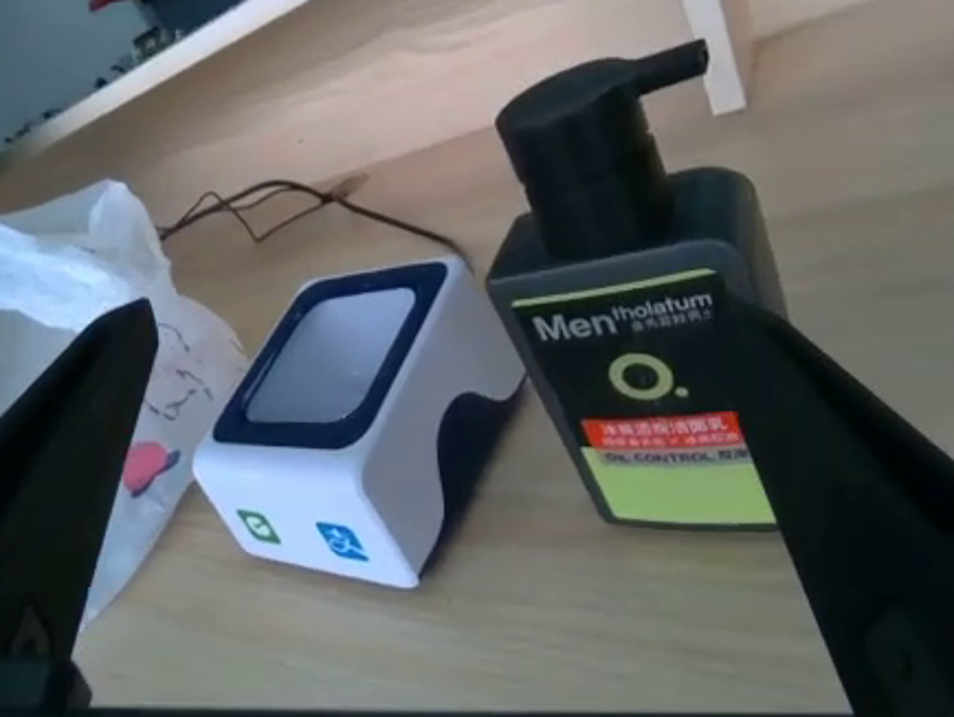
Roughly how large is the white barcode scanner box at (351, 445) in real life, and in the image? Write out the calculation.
True size ≈ 13.3 cm
Edge pixels: (280, 559), (465, 267)
Size in the image = √((465 - 280)² + (559 - 267)²) = 346 px
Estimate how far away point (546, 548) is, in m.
0.236
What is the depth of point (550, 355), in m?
0.189
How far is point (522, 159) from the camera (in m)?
0.165
